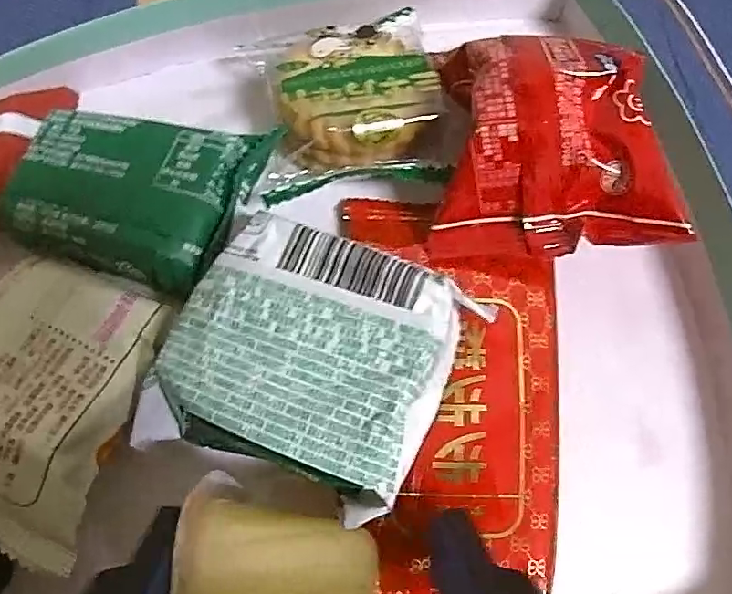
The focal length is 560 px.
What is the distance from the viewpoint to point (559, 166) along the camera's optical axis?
5.26 inches

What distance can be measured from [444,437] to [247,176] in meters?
0.086

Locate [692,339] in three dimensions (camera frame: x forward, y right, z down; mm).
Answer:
(156, 103, 10)

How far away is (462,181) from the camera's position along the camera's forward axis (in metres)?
0.142

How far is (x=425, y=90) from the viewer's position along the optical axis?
158 mm

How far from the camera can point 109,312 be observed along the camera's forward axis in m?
0.136

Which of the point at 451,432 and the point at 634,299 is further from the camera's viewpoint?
the point at 634,299

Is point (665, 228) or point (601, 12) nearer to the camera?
point (665, 228)

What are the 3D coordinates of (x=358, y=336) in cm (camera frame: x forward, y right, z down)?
(11.8, -0.2, 0.8)

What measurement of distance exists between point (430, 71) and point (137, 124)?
8.8 centimetres

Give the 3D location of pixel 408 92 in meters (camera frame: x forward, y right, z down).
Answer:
(0.158, 0.013, -0.060)

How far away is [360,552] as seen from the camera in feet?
0.345

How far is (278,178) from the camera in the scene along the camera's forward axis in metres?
0.157

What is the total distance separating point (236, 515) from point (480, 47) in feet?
0.447

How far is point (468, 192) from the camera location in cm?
14.3

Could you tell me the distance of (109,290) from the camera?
0.140 m

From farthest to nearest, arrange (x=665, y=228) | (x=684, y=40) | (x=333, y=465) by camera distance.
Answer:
(x=684, y=40) → (x=665, y=228) → (x=333, y=465)

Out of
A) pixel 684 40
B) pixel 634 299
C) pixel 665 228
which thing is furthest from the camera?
pixel 684 40

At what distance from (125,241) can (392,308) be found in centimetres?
7.2

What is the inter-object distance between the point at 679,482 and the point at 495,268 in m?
0.084

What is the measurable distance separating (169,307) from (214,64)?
0.103 metres

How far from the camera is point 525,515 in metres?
0.126

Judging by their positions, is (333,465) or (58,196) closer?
(333,465)
